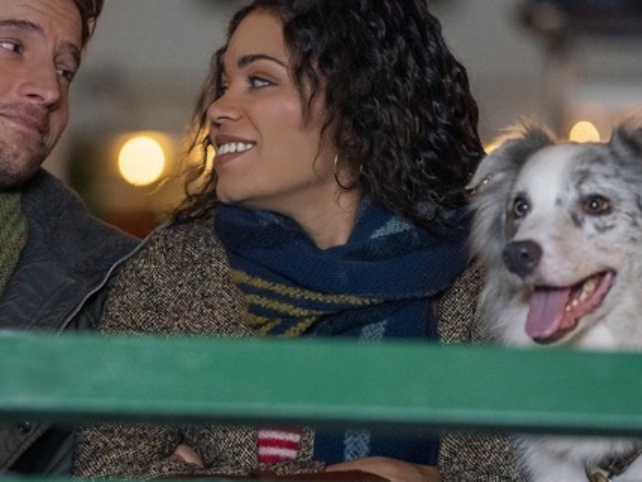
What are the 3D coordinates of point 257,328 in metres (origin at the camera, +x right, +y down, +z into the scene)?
(-0.11, 0.16, 2.83)

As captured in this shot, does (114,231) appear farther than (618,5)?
No

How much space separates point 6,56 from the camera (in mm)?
3029

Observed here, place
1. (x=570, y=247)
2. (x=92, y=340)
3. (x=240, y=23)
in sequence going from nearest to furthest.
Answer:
(x=92, y=340) < (x=570, y=247) < (x=240, y=23)

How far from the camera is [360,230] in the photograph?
2.89 meters

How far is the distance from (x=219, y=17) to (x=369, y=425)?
1185 cm

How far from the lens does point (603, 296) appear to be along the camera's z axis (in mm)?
2574

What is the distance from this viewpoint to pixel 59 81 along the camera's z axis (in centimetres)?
306

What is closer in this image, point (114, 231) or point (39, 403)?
point (39, 403)

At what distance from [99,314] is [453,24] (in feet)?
33.1

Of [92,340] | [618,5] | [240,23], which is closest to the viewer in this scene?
[92,340]

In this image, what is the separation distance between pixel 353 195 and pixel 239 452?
0.56 meters

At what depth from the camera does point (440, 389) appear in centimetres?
125

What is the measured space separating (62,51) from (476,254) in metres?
0.92

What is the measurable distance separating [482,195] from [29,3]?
98 centimetres

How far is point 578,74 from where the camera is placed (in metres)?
6.86

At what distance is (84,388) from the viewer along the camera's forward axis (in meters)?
1.24

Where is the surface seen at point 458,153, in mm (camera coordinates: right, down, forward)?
(269, -170, 3078)

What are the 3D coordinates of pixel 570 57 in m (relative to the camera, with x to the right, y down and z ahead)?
(1.08, -0.79, 6.77)

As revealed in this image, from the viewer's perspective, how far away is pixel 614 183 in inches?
103

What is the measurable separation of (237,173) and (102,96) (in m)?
10.0

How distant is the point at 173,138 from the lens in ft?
41.3

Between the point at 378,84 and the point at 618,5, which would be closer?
the point at 378,84
